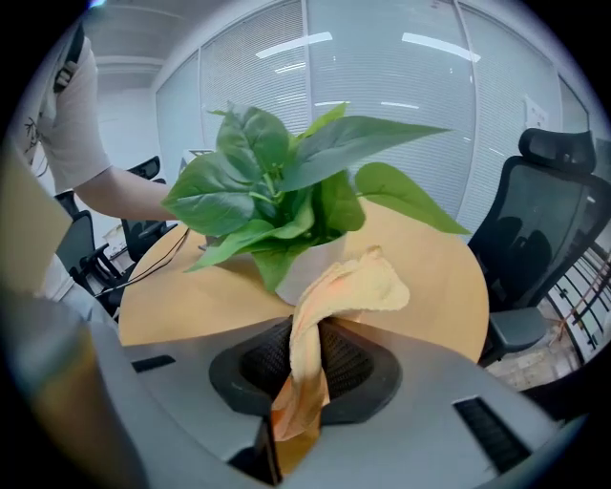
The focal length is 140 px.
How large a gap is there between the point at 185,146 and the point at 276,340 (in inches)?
85.01

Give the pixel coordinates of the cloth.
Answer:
(334, 296)

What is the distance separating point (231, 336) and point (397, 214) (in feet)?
1.827

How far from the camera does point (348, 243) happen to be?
32.5cm

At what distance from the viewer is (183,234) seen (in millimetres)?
407

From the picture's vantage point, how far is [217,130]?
1.021m

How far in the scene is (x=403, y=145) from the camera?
72.3 centimetres

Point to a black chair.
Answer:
(535, 221)

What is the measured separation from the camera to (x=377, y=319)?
0.554 feet

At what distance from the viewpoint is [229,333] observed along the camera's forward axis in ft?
0.219

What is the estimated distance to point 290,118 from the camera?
836 millimetres

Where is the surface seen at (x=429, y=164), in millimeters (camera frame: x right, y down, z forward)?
(804, -512, 717)

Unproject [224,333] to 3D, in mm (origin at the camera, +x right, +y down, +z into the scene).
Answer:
(-45, 50, 65)

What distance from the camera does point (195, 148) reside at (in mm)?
1187

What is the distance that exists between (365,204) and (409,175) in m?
0.595
